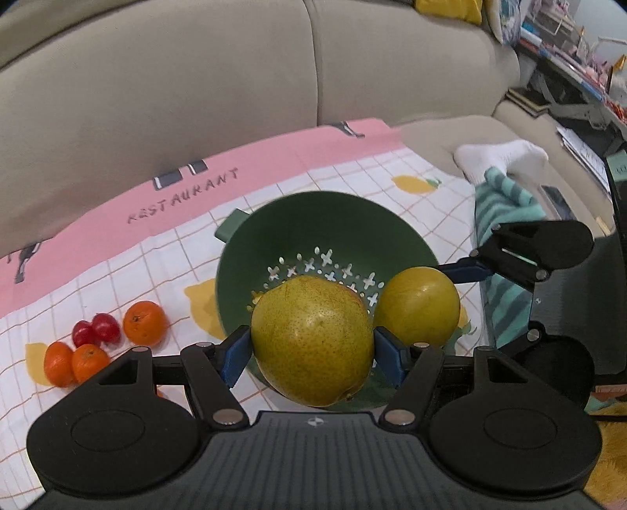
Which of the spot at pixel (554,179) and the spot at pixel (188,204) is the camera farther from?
the spot at pixel (554,179)

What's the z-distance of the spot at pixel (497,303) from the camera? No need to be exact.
11 inches

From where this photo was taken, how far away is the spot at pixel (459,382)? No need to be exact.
3 inches

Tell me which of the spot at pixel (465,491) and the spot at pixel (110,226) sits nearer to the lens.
the spot at pixel (465,491)

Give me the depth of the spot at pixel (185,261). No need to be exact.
12 inches

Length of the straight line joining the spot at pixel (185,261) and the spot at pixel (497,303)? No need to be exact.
14 inches

